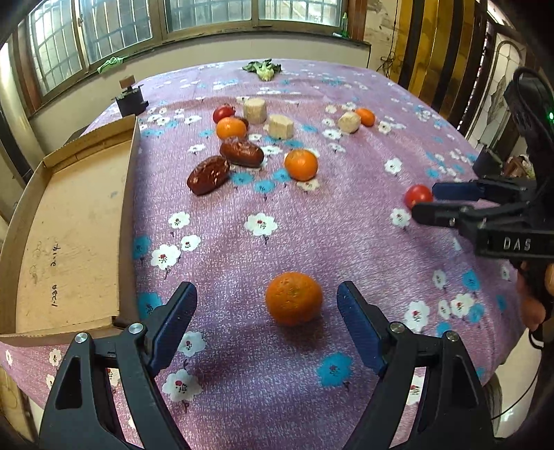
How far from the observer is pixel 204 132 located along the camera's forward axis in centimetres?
26.7

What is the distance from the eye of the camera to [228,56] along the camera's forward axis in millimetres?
1001

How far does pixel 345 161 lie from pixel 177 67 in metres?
1.37

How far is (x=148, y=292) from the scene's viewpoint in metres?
0.14

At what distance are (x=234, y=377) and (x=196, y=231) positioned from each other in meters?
0.12

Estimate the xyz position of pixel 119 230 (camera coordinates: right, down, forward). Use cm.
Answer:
(-10.5, 0.2, 12.7)

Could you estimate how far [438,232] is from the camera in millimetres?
166

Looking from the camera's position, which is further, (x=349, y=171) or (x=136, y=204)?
(x=349, y=171)

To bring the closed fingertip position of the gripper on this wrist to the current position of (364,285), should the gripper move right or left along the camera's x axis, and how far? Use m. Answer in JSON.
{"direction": "right", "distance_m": 0.072}

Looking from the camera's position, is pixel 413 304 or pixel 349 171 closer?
pixel 413 304

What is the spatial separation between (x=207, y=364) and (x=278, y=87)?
1.558ft

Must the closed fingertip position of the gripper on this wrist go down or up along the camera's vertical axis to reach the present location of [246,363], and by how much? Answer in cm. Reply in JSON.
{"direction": "down", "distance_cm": 4.7}

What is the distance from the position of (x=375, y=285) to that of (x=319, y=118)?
0.842 ft

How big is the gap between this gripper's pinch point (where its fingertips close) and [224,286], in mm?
32

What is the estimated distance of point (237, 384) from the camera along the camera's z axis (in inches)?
3.92

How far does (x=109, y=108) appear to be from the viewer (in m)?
0.39

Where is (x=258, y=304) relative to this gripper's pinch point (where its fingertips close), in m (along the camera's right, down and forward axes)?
(-0.005, 0.017, 0.005)

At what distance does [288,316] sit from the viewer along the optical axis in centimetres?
11.3

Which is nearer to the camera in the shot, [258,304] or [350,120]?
[258,304]

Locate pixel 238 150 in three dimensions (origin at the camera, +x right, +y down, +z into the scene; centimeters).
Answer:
(-2.8, -7.6, 20.2)

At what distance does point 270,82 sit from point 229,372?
0.51 m

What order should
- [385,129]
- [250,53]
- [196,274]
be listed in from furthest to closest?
[250,53] → [385,129] → [196,274]

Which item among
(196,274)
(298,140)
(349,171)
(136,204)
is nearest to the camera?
(196,274)

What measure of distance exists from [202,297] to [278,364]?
0.219ft

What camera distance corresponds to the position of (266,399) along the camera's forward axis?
93 mm

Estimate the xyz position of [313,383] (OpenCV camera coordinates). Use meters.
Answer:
(0.027, 0.092, 0.099)

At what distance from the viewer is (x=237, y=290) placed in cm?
14.1
